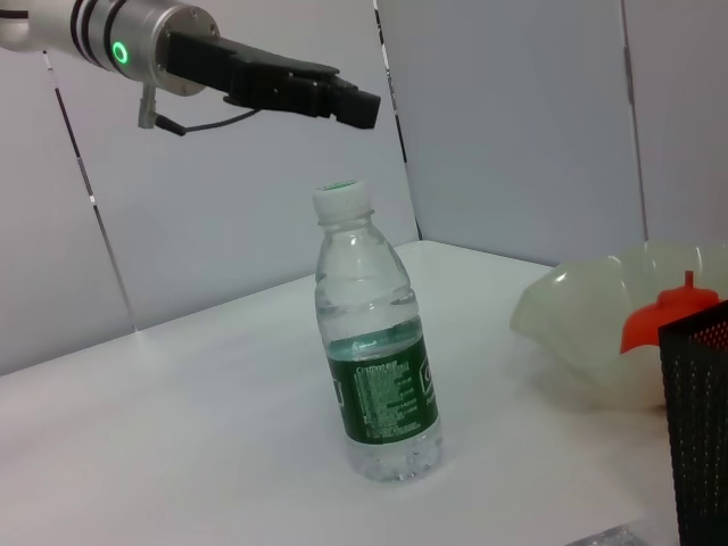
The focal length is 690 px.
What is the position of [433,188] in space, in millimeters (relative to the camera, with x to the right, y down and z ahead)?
(83, -114, 912)

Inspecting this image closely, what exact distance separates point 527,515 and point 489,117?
50.4 cm

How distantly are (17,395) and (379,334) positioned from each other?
0.479 metres

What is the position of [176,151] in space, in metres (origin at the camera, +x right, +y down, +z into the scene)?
(-0.232, -0.146, 0.824)

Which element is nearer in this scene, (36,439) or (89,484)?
(89,484)

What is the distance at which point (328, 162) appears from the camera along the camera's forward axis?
2.966 feet

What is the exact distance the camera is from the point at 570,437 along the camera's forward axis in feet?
1.379

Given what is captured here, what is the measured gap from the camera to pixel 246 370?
63.5cm

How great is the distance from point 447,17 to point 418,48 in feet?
0.247

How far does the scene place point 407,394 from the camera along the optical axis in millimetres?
401

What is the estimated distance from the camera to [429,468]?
41.8cm

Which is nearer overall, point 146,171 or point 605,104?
point 605,104

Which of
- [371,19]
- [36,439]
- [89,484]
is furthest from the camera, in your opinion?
[371,19]

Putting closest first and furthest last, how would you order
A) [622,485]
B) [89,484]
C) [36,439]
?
1. [622,485]
2. [89,484]
3. [36,439]

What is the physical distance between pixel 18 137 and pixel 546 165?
564 mm

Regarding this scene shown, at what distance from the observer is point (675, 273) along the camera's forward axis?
0.541 meters

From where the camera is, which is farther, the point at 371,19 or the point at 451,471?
the point at 371,19

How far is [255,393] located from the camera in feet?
1.901

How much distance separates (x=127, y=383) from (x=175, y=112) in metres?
0.332

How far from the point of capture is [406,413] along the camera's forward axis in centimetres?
40.3

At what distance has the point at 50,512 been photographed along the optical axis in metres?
0.462

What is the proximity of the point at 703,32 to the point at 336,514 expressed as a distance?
42.7cm

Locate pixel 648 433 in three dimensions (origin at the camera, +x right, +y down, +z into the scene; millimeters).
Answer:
(163, 94, 408)
